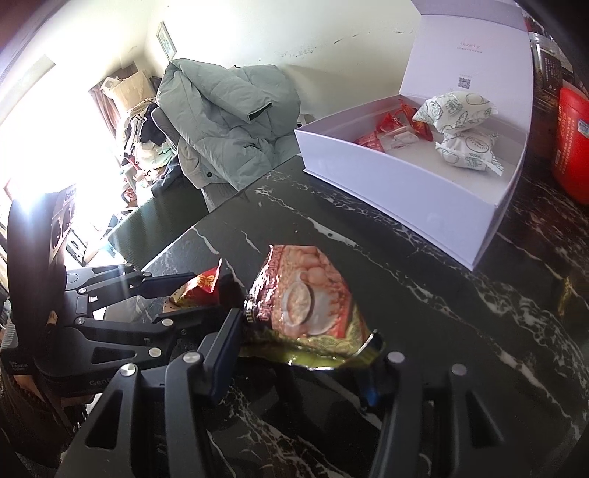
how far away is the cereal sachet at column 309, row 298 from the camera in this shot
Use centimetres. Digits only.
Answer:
9.1
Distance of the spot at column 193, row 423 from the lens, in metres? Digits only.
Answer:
0.045
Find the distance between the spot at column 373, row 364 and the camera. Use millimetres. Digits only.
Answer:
75
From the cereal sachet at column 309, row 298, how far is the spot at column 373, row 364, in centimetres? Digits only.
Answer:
3.8
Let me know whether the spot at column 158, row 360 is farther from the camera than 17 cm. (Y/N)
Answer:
N
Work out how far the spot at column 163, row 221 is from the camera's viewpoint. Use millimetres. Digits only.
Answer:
875
